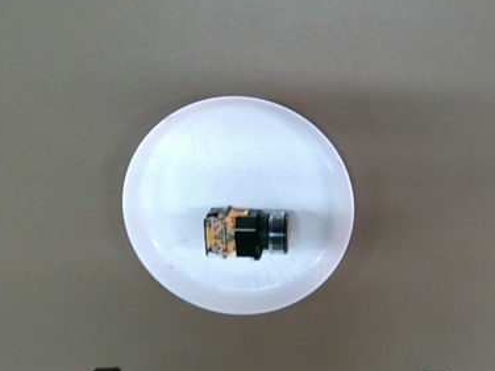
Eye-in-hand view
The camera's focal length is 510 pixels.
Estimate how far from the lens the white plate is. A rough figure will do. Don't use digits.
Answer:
forty-one centimetres
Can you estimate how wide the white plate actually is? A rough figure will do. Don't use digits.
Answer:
eighteen centimetres
